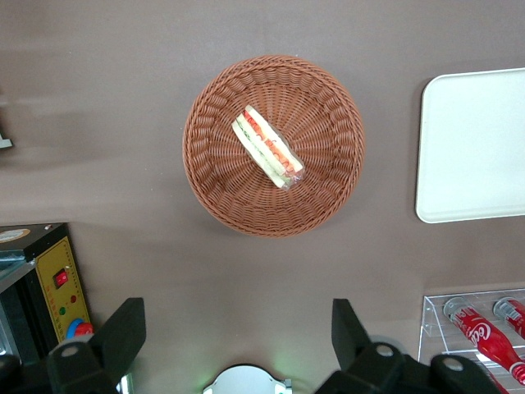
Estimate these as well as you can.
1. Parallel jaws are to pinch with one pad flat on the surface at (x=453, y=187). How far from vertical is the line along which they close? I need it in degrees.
roughly 0°
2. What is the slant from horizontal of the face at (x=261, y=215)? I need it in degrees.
roughly 53°
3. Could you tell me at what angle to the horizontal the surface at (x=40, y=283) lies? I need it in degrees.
roughly 89°
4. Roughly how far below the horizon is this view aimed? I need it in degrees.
roughly 73°
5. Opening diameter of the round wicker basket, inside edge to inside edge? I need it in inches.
roughly 11 inches
